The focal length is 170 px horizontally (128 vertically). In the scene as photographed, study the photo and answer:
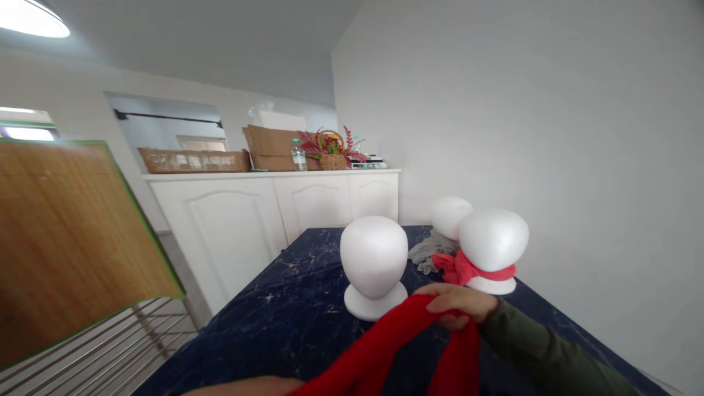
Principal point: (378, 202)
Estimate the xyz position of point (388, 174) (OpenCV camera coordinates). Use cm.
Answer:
(7.0, -26.4, 121.1)

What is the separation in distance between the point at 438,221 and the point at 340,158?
0.670m

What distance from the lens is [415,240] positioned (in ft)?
2.670

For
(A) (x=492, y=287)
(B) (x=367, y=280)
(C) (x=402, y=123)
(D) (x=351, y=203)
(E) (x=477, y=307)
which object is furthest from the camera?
(C) (x=402, y=123)

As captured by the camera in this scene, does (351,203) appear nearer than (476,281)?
No

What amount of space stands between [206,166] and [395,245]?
90.5cm

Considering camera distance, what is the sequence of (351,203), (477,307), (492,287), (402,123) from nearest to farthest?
(477,307)
(492,287)
(351,203)
(402,123)

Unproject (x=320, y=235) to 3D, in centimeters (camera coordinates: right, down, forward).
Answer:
(-30.4, 22.6, 90.8)

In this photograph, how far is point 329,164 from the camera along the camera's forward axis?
95.2 cm

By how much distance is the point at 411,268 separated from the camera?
1.932ft

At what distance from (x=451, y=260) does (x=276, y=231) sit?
88.8cm

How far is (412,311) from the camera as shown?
0.734ft

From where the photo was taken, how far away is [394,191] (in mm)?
1319

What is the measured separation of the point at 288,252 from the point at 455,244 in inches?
26.02

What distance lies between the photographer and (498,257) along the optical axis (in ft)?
1.407

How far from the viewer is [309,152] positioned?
1.008m

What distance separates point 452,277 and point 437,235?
0.224 m

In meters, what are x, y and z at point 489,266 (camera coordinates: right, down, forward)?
(0.278, 0.208, 0.434)

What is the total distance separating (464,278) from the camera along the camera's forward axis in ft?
1.486

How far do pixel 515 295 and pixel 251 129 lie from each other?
130.0 cm

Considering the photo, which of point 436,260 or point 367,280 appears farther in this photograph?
point 436,260

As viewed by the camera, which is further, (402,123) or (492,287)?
(402,123)

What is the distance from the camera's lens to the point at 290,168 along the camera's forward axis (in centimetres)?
93.2
